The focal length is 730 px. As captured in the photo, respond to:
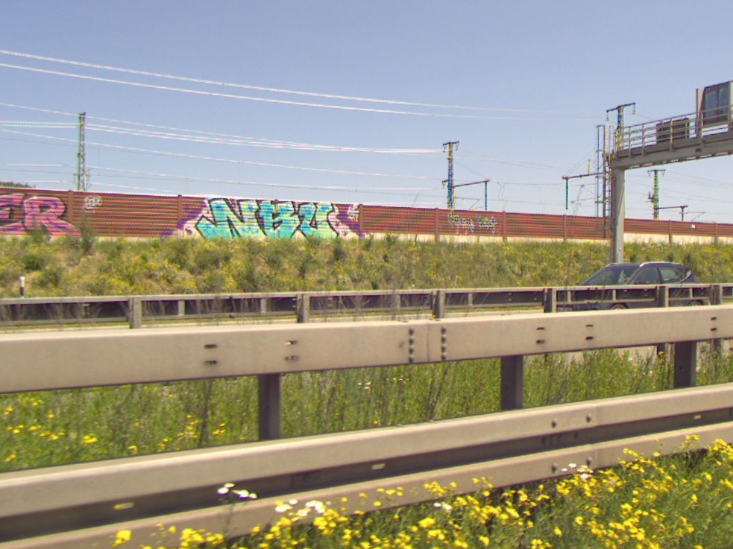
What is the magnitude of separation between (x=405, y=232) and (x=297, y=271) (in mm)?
9470

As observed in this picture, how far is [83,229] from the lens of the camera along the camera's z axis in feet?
108

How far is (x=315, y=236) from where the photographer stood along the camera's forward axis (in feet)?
124

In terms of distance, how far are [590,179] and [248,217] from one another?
17.2 m

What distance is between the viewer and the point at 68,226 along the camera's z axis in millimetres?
34196

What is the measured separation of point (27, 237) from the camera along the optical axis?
3203 centimetres

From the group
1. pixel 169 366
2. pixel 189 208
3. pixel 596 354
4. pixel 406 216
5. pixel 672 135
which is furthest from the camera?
pixel 406 216

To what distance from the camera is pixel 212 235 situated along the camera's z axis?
118 feet

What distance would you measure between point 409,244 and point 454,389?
35.1 m

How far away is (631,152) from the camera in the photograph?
3241 cm

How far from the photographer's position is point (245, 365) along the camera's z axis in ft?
9.54

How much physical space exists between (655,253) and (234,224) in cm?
2779

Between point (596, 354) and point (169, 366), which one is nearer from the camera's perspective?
point (169, 366)

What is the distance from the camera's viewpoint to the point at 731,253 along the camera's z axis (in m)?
50.6

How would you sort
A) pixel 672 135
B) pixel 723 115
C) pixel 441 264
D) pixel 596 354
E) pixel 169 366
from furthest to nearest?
1. pixel 441 264
2. pixel 672 135
3. pixel 723 115
4. pixel 596 354
5. pixel 169 366

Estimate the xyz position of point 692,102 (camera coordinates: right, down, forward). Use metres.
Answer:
(13.79, -7.02, 30.44)

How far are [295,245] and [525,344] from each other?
34.1 m

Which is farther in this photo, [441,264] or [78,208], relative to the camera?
[441,264]

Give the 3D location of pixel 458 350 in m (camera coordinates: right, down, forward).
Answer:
(0.42, 0.33, 3.36)

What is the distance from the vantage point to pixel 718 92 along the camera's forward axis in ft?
97.6

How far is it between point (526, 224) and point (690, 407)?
1720 inches

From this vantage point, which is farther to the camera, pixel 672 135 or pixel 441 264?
pixel 441 264

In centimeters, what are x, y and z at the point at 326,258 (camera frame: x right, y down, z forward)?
(-198, -80, 3696)
